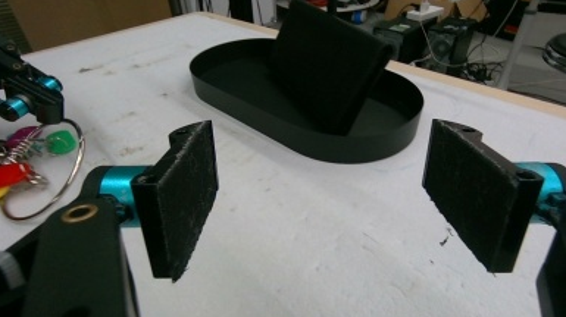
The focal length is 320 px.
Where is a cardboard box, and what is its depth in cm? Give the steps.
Pixel: (469, 8)
Endpoints: (389, 2), (483, 4)
Size in pixels = √((483 - 389)² + (4 - 2)²) = 94 px
Actual size ≈ 64.3 cm
Depth = focal length · actual size / size in pixels = 320 · 64.3 / 94 = 218.9 cm
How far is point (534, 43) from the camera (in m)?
1.48
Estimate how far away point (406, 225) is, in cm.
22.8
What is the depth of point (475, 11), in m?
2.19
